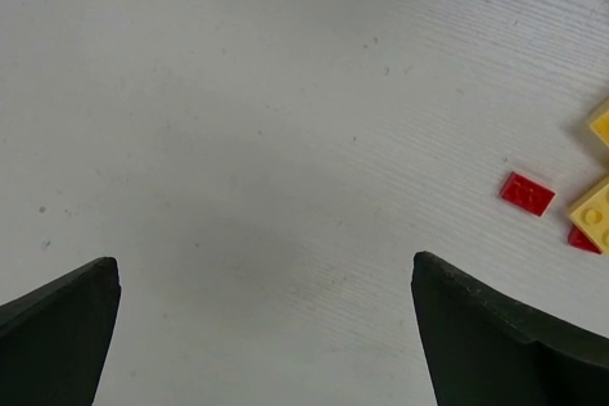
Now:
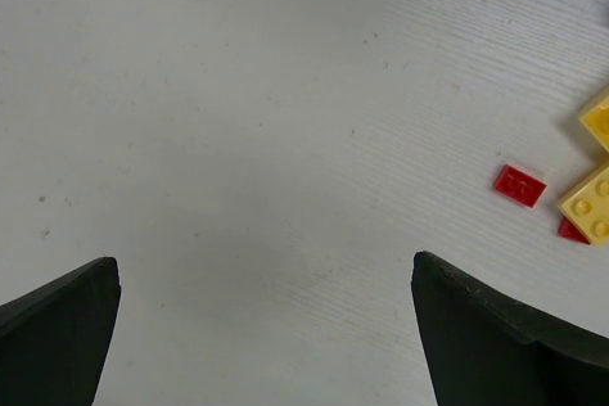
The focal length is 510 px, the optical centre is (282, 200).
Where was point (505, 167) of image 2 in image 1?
[512, 174]
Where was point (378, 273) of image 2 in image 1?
[382, 282]
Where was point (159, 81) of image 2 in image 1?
[156, 89]
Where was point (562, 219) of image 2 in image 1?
[571, 227]
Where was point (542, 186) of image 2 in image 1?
[551, 194]
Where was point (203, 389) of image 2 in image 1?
[207, 399]
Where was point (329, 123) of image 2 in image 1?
[329, 131]
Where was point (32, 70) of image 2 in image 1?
[29, 79]
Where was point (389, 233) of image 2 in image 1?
[393, 242]
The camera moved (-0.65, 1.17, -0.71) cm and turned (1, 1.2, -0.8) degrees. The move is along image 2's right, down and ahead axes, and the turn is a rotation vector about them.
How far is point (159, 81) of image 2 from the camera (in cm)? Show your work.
Same point in image 1: (156, 89)
Lens distortion: small
Corrected for the turn = (156, 89) rotated by (-1, -1.2, 0.8) degrees = (147, 96)
Shift in y = 96 - 81 = 15 px
Pixels from centre = 96 - 200 = -104 px
Depth = (focal length * move down - pixels from centre * move ahead) / shift = (510 * 1.17 - (-104) * (-0.71)) / 15 = (596.7 - 73.84) / 15 = 522.86 / 15 = 34.9 cm
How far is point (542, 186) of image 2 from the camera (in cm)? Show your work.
Same point in image 1: (551, 194)
Lens distortion: small
Corrected for the turn = (551, 194) rotated by (-1, -1.2, 0.8) degrees = (537, 207)
Shift in y = 207 - 186 = 21 px
Pixels from centre = 207 - 200 = 7 px
Depth = (focal length * move down - pixels from centre * move ahead) / shift = (510 * 1.17 - 7 * (-0.71)) / 21 = (596.7 - (-4.97)) / 21 = 601.67 / 21 = 28.7 cm
